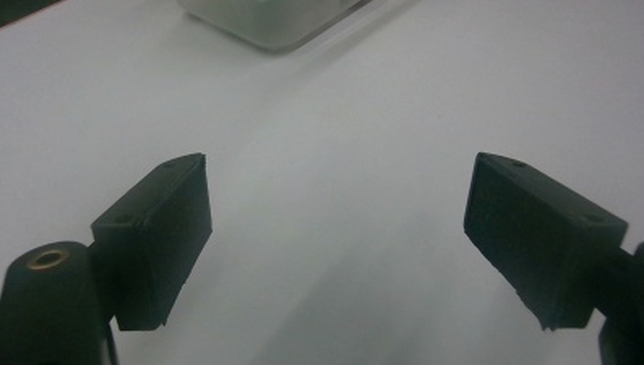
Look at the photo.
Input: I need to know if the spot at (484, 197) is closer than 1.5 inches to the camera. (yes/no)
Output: No.
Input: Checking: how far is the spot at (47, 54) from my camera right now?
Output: 27 centimetres.
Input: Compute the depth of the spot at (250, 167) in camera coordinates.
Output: 18 centimetres.
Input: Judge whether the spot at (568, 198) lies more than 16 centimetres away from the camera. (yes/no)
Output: No.
